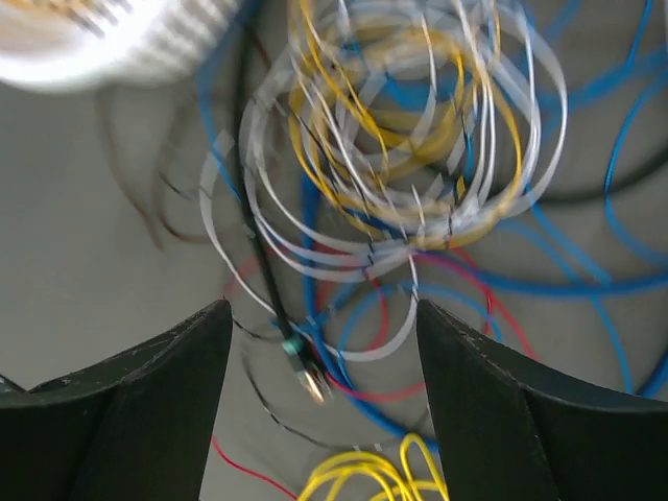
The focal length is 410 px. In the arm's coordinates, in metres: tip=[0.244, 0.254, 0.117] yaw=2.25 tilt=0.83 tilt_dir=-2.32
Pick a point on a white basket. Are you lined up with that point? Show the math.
White basket: at (110, 46)
Going straight down, the gripper lands at: (350, 278)
Error right in the picture ≈ -0.092 m
Error up in the picture ≈ 0.103 m
Picture right, in the arm's axes = (cos(yaw), sin(yaw)) = (cos(2.25), sin(2.25)) = (-0.628, 0.778)
Picture up, in the arm's axes = (-sin(yaw), cos(yaw)) = (-0.778, -0.628)
Move = error right · picture right + error up · picture up = -0.092 · (-0.628, 0.778) + 0.103 · (-0.778, -0.628) = (-0.022, -0.136) m
Goal = tip + move = (0.244, 0.254) + (-0.022, -0.136) = (0.222, 0.118) m
Distance to move = √((-0.022)² + (-0.136)²) = 0.138 m
Lined up (within 0.02 m)? 0.138 ≥ 0.02, so no
